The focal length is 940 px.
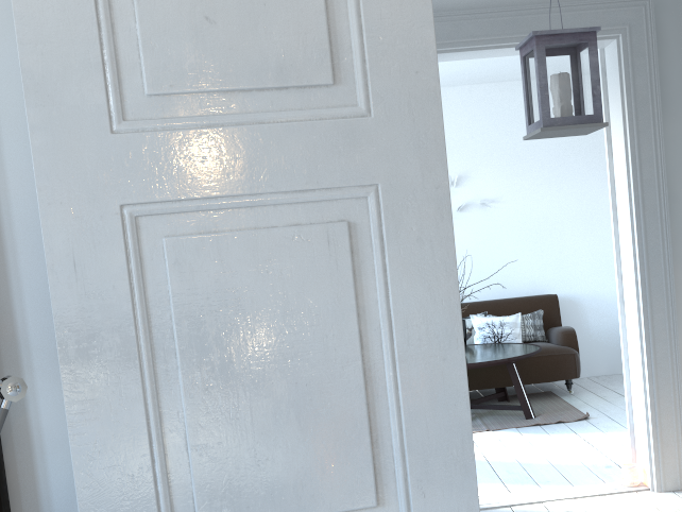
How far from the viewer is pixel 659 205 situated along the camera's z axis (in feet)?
15.3

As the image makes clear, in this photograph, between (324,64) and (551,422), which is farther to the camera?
(551,422)

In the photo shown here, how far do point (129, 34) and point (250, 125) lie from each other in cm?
23

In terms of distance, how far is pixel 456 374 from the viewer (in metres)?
1.62

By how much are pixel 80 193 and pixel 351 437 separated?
1.93ft

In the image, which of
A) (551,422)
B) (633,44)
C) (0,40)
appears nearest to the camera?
(0,40)

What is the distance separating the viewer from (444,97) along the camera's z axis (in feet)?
28.6

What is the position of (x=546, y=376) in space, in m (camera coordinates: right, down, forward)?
(1.72, 1.00, 7.72)

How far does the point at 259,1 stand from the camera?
1578 millimetres

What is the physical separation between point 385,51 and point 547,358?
6.46 m

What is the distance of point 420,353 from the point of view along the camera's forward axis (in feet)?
5.28

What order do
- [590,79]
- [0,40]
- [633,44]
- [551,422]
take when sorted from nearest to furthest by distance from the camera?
[0,40]
[590,79]
[633,44]
[551,422]

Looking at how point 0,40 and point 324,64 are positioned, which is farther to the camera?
point 0,40

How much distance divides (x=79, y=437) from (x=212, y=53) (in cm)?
65

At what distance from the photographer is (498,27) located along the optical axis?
4.68 m

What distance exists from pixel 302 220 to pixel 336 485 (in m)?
0.45

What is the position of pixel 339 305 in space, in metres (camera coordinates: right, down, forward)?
(0.00, 0.08, 1.59)

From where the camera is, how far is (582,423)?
21.8ft

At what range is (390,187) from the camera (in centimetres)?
161

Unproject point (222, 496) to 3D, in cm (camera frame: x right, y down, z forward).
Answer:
(-20, 40, 155)

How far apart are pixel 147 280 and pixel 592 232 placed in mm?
7642

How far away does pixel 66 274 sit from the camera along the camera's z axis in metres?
1.52

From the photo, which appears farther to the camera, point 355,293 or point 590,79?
point 590,79
